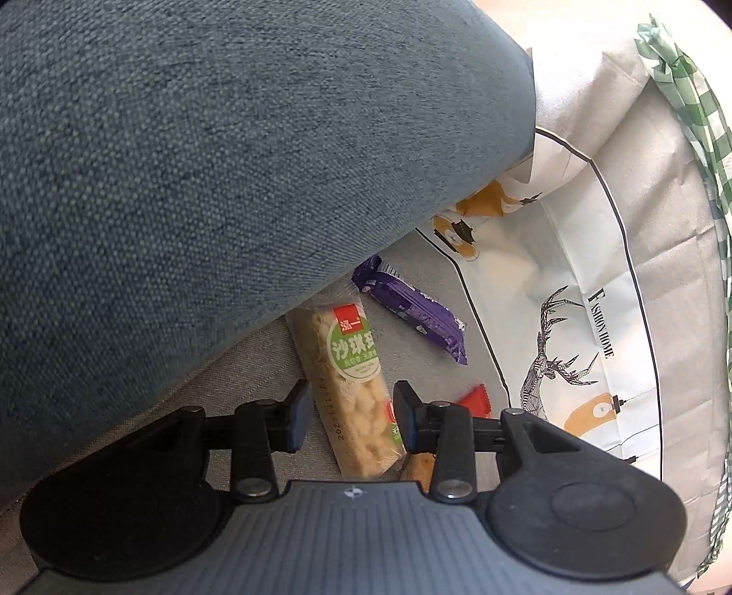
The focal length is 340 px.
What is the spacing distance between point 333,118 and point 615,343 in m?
0.538

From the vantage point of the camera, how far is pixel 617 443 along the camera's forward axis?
0.445 meters

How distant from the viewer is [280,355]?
199mm

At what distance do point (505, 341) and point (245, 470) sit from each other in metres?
0.357

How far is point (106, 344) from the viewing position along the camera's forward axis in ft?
0.133

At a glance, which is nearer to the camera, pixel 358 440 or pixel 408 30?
pixel 408 30

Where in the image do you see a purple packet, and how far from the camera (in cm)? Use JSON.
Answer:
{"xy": [411, 309], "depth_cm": 25.1}

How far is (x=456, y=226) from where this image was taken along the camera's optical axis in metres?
0.372

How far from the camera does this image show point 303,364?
0.199 metres

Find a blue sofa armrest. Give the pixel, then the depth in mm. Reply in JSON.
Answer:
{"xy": [228, 160], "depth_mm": 46}

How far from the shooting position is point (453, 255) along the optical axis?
1.082 feet

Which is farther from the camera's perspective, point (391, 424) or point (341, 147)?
point (391, 424)

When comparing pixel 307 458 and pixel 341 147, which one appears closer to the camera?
pixel 341 147

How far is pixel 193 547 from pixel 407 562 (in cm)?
3.6

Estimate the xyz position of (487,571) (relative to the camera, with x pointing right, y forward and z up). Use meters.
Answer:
(0.021, 0.039, -0.043)

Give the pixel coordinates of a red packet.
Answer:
(476, 401)

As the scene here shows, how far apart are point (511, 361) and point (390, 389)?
201mm

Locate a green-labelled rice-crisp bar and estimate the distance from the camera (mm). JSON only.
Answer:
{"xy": [354, 389], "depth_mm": 193}

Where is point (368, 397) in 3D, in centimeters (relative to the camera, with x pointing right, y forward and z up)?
(0.7, 19.8, -5.4)

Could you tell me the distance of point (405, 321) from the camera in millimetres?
271

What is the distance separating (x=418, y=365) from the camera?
0.268 m
